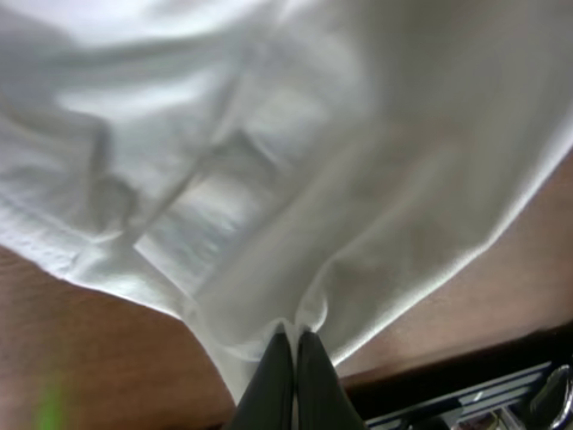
[request] What's the 3D distance the spot at (475, 278) to the spot at (51, 264)? I need it in centimeters. Use a full sentence.
[reply] The 3D distance between the spot at (475, 278) and the spot at (51, 264) comes to 20.4 centimetres.
[request] Would you say the spot at (1, 361) is behind the spot at (343, 30), depth-wise, from the camera's view? Yes or no?
[reply] yes
[request] For the spot at (494, 351) and the spot at (20, 343), how much farther from the camera is the first? I need it in centimeters. Use a full sentence.
[reply] Taking the spot at (20, 343) as the reference, the spot at (494, 351) is farther away by 13.4 centimetres.
[request] How far does the spot at (174, 275) lie from the point of view of this shot? I need it in centimeters. Use a full sentence.
[reply] Measured from the camera, the spot at (174, 275) is 14.8 centimetres away.
